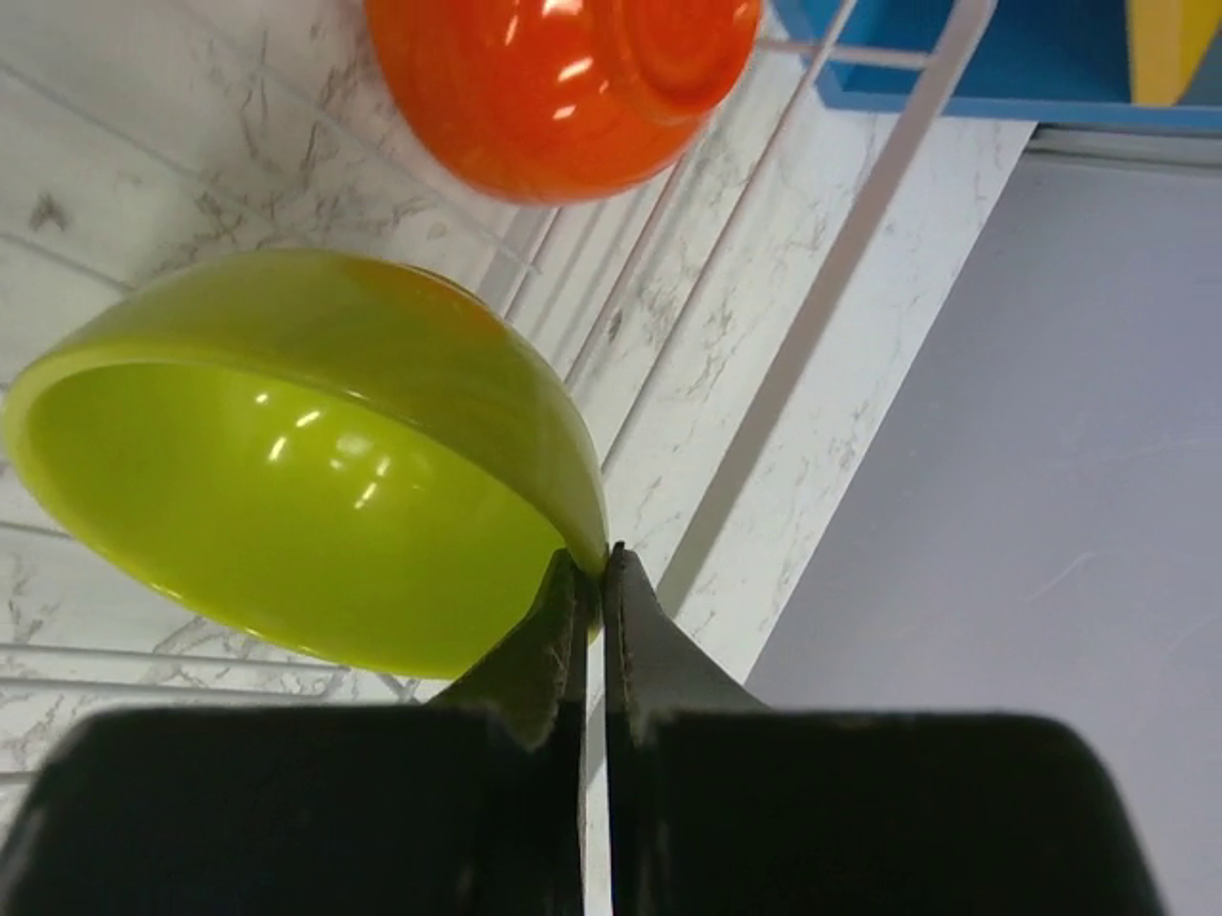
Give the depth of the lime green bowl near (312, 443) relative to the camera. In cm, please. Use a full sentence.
The scene depth at the lime green bowl near (312, 443) is 18.2 centimeters.
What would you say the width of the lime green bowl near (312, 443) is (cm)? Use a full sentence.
The real width of the lime green bowl near (312, 443) is roughly 9.1 centimeters.
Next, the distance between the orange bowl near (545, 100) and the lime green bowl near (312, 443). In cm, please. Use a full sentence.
Measured point to point, the orange bowl near (545, 100) and the lime green bowl near (312, 443) are 9.9 centimeters apart.
